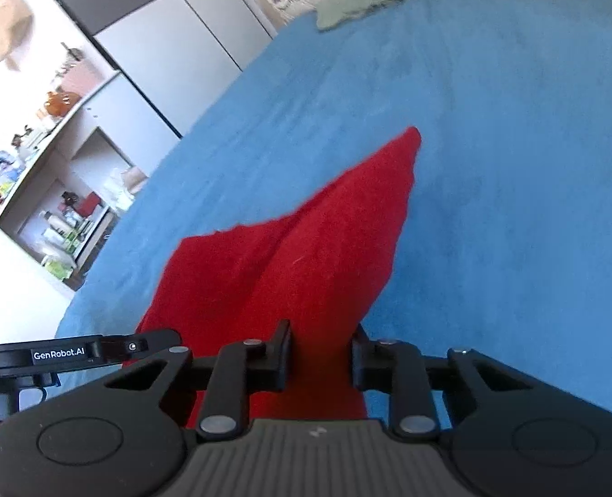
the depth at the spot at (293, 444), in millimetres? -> Maybe 54 millimetres.
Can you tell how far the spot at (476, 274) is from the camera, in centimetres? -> Approximately 19.4 centimetres.
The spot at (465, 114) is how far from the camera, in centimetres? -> Somewhere near 30.5 centimetres.
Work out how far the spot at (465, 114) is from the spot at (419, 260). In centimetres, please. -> The distance is about 19.0 centimetres.
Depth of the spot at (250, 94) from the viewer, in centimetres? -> It's about 80.5 centimetres away.
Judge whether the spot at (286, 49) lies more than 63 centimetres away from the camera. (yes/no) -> yes
